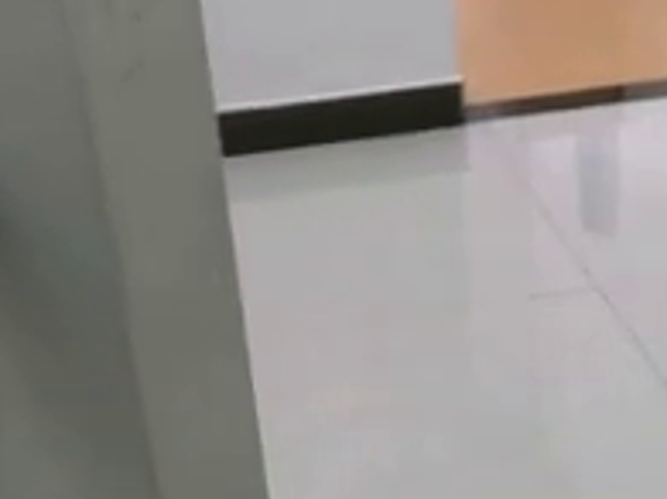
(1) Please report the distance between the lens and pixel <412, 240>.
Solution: 1.54m.
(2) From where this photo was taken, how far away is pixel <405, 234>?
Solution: 1.55m.
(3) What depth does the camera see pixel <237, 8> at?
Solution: 1.76m.
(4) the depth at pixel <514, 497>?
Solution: 1.07m.
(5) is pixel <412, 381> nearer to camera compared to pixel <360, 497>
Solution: No.
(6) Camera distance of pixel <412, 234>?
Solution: 1.55m.
